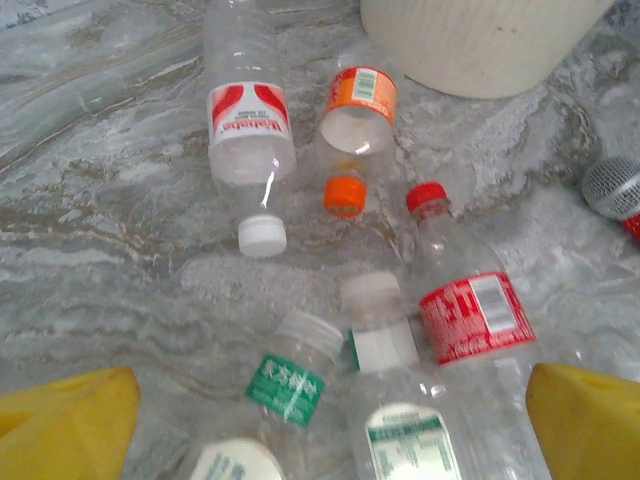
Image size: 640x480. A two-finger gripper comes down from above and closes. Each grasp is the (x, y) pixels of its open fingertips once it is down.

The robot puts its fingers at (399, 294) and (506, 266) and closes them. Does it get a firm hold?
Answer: Yes

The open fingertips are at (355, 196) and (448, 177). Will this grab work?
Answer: No

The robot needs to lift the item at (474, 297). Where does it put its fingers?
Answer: [[398, 305], [515, 276]]

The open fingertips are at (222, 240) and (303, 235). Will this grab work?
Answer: Yes

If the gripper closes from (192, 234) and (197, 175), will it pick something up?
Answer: No

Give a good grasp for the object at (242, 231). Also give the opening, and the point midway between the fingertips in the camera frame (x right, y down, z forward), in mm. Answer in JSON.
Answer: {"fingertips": [[223, 252], [303, 247]], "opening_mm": 57, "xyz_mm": [-44, 7, 282]}

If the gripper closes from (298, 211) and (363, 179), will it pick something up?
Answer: Yes

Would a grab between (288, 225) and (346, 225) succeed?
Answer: No

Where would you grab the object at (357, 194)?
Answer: [[309, 196], [375, 213]]

